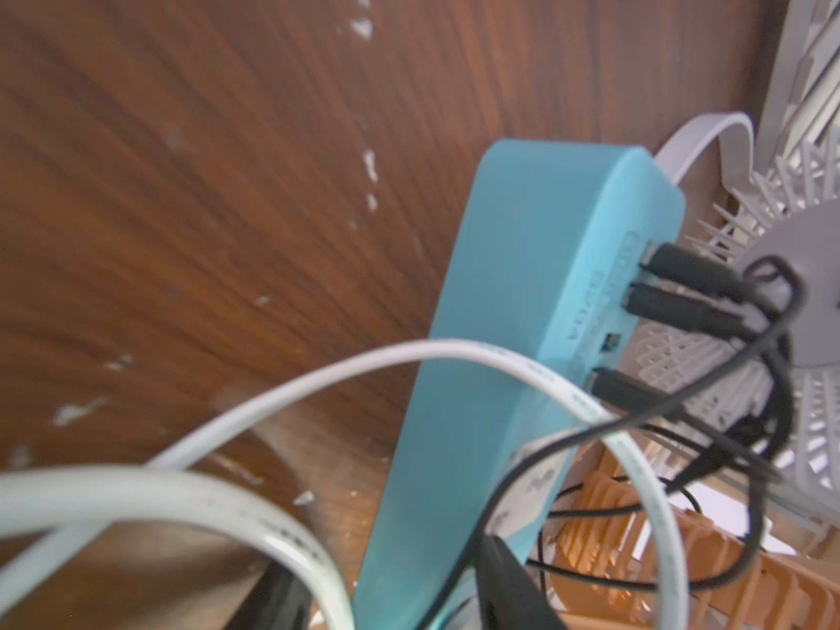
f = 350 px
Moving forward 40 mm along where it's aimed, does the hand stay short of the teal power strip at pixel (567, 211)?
Nope.
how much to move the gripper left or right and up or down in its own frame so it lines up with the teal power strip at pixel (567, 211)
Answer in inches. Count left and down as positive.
(-1.5, -2.9)
